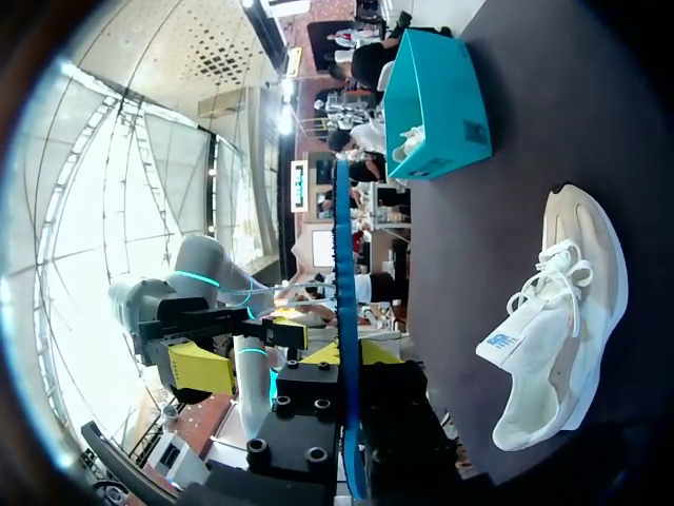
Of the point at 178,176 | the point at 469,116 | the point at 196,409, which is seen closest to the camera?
the point at 469,116

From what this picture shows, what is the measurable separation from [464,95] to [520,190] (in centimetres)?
20.6

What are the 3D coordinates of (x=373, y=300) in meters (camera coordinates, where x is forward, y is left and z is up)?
(2.775, -0.267, -0.528)

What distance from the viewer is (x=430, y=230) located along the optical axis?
27.58 inches

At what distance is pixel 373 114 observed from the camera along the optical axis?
13.041 feet

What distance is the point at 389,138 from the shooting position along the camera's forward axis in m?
0.644

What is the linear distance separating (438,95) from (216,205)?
650.4 centimetres

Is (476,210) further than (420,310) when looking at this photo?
No

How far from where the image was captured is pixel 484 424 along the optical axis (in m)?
0.299

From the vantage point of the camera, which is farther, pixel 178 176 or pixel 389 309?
pixel 178 176

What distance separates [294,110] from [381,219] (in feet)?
16.162

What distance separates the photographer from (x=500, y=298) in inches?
12.93

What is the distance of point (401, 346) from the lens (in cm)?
106.5

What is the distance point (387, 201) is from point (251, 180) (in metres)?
4.834

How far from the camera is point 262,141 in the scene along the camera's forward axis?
17.480ft

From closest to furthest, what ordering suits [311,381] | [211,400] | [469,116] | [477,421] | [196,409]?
[311,381] → [469,116] → [477,421] → [196,409] → [211,400]

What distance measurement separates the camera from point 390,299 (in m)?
2.802

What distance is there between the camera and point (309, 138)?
567.2cm

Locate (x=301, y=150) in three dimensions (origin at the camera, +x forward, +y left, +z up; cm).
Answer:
(582.5, 148.0, 319.3)

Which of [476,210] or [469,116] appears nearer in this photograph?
[469,116]

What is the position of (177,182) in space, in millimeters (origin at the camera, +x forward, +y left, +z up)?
(3712, 4036, 1764)

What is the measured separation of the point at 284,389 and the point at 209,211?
6125 millimetres

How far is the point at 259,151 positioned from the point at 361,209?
14.247 feet
